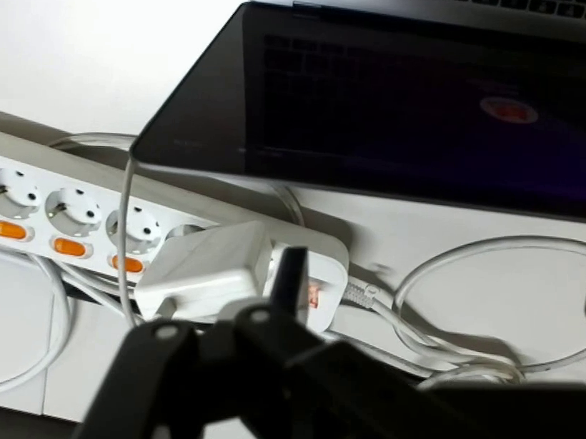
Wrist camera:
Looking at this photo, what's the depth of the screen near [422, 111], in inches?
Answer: 9.2
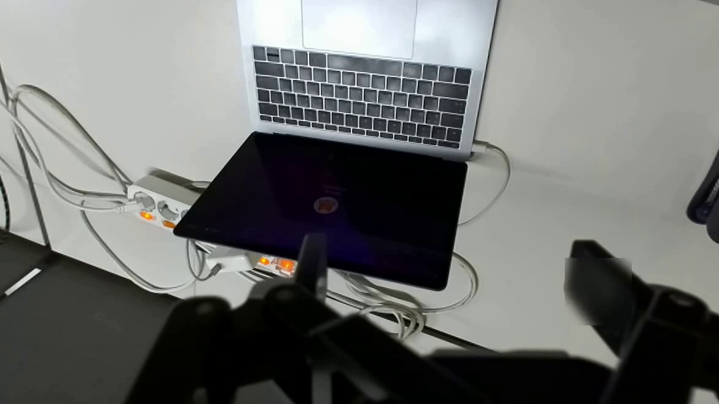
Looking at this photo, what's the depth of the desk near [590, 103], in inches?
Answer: 19.9
